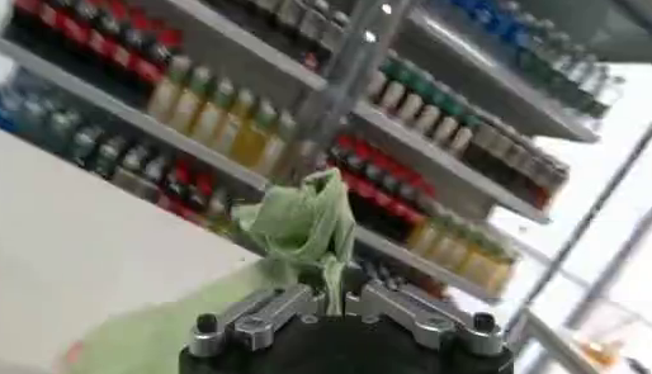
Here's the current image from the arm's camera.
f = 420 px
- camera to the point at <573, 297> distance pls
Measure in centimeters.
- Approximately 280.0 cm.
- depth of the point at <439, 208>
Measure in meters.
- It's about 1.495 m away.
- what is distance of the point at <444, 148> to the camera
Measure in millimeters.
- About 1465 mm from the camera.
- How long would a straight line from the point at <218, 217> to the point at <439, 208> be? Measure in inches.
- That's roughly 29.9 in.
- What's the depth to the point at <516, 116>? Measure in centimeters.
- 174.3 cm or so.
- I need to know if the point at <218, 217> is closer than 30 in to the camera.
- no
